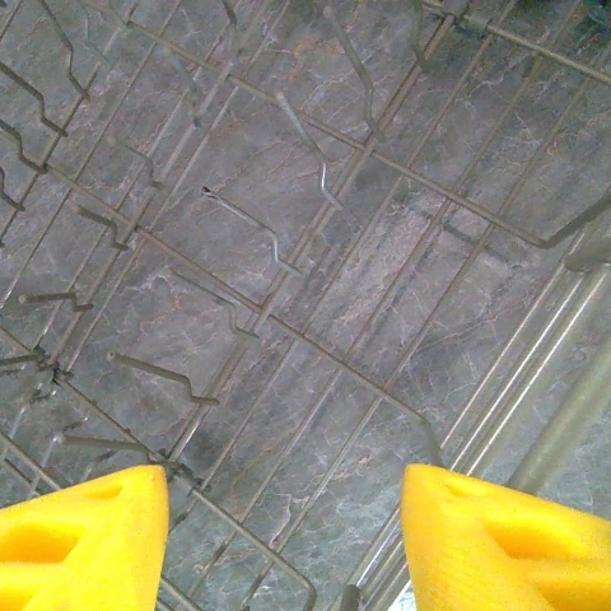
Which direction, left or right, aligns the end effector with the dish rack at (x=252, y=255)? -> left
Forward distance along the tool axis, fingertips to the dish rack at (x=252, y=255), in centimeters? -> 23.8 centimeters
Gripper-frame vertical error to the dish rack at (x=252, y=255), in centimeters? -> 4.3 centimeters down
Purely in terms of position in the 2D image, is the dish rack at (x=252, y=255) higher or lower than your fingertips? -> higher
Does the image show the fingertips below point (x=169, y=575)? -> no
